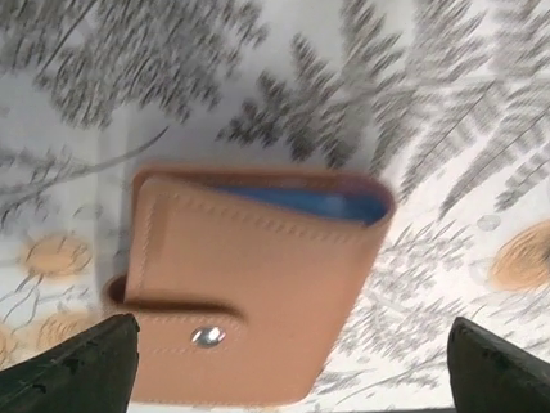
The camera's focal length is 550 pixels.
The card holder near column 243, row 288 has a width of 8 cm.
The distance from the camera to the card holder near column 243, row 288 is 17 cm.
